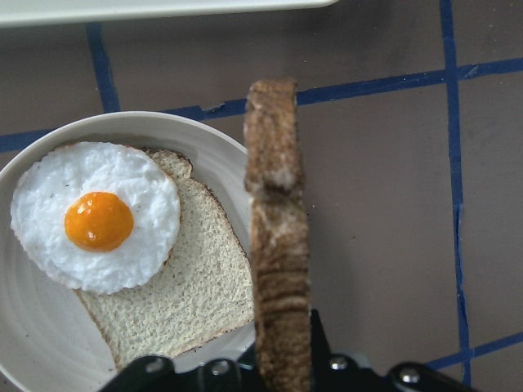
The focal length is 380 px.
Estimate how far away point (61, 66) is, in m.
0.226
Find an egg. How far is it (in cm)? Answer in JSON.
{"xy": [98, 217], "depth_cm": 21.0}
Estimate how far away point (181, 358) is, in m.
0.264
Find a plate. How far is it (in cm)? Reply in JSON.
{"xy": [33, 342], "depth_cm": 23.4}
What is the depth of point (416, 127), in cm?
28.4
